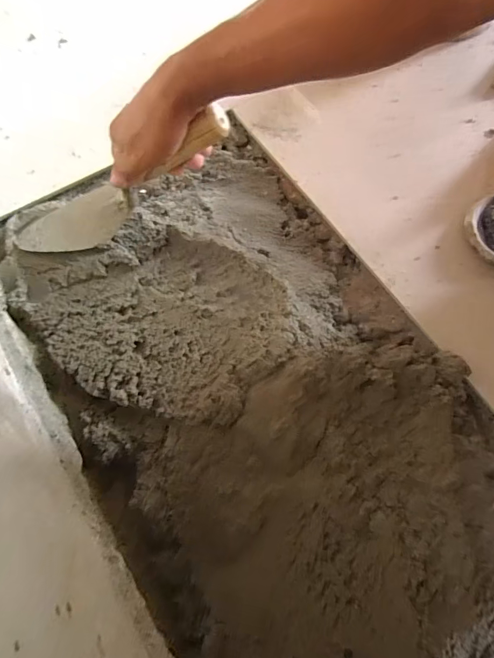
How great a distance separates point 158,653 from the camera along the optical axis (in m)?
0.316

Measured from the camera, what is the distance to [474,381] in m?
0.434

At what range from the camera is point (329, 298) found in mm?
477

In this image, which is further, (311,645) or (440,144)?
(440,144)

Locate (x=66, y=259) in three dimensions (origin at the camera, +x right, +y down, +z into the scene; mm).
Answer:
(-215, -85, 462)

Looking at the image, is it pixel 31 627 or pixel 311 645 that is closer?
pixel 31 627

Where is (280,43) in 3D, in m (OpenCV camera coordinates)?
(0.022, -0.189, 0.236)

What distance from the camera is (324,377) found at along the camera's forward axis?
38.9 centimetres

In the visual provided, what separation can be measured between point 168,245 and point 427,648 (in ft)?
1.464

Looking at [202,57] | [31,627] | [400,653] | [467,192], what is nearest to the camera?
[31,627]

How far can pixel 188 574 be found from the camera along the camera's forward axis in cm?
37.0

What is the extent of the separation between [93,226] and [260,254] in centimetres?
20.3

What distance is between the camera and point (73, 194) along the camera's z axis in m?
0.508

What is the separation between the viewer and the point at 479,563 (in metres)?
0.402

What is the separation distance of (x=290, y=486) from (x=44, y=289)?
34.5cm

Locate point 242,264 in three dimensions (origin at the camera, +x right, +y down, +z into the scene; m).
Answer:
(-0.005, -0.077, 0.442)

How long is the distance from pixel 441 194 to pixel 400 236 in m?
0.091

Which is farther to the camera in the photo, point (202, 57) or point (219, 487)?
point (219, 487)

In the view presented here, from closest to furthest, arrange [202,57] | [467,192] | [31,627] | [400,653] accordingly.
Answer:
[31,627] → [202,57] → [400,653] → [467,192]

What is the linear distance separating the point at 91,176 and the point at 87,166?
15 mm

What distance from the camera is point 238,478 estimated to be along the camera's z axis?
38.8cm

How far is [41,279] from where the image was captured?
0.462 metres

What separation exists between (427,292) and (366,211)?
0.418ft
